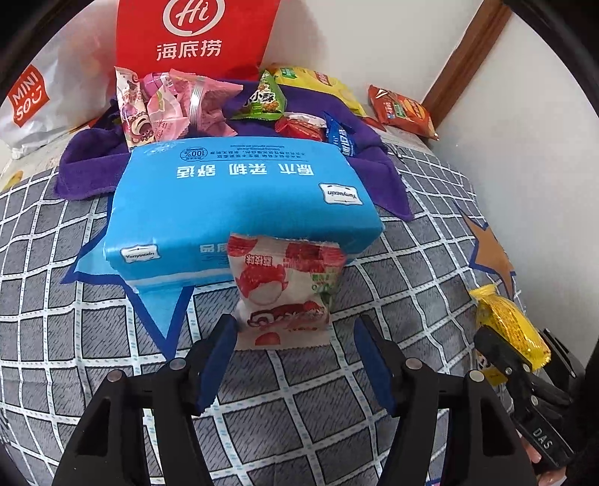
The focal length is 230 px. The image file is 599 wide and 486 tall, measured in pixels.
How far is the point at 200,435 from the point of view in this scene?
0.090m

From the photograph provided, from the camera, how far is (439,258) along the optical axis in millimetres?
212

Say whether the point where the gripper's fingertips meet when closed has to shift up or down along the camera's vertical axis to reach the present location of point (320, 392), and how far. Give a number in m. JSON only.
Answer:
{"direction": "down", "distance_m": 0.045}

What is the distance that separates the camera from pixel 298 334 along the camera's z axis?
0.131m

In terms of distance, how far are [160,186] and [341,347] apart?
0.144m

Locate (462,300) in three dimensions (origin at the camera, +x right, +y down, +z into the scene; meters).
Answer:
(0.174, 0.043, 0.192)

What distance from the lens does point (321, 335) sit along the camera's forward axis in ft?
0.459

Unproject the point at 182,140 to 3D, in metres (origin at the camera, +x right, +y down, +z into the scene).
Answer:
(-0.072, -0.076, 0.120)

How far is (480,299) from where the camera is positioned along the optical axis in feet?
0.383

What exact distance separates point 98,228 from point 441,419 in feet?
1.047

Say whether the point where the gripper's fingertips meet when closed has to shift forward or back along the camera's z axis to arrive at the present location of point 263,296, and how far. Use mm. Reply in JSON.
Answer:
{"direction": "back", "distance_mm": 25}

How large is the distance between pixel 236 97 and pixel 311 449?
1.265 feet

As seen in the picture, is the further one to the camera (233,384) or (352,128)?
(352,128)

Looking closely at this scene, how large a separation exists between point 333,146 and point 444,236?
17.8 cm

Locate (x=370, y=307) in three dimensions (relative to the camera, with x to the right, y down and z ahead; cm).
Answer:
(5.5, 3.6, 16.2)

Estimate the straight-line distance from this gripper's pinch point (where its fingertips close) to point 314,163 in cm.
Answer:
9.5

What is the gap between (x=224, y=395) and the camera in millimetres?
109

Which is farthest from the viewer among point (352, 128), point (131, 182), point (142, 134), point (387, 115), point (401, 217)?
point (387, 115)

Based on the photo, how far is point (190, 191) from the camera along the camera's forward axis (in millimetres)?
101

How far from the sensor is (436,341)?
0.524ft

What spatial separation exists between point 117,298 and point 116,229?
6.0 cm

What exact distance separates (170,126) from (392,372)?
0.217 metres

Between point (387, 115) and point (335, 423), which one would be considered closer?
point (335, 423)

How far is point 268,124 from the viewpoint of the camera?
240 millimetres

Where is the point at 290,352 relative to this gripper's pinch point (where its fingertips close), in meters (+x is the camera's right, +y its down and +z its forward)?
(-0.003, 0.022, 0.002)

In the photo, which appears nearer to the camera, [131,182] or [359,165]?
[131,182]

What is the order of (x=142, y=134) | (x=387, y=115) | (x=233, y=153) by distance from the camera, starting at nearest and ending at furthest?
(x=233, y=153) → (x=142, y=134) → (x=387, y=115)
